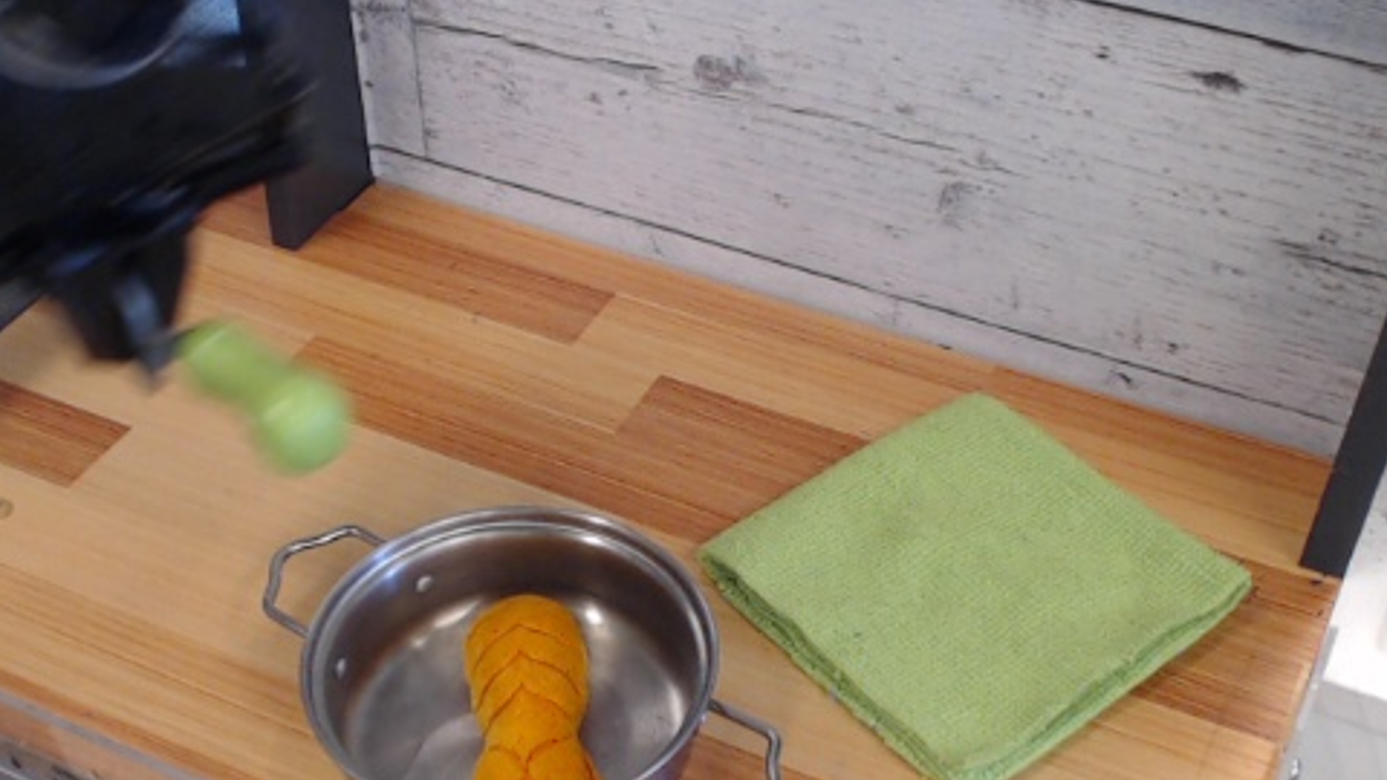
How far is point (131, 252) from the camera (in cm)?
41.5
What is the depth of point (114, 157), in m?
0.370
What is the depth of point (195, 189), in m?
0.398
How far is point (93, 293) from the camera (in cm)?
39.9
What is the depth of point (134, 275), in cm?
42.2
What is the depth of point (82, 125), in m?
0.357
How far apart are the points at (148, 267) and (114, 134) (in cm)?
4.8
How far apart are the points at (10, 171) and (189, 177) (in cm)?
4.0
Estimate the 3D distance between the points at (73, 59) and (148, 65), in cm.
1.4
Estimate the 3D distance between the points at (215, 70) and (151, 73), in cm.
4.1
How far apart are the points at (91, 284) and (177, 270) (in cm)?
2.3
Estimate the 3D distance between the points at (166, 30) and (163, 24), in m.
0.002
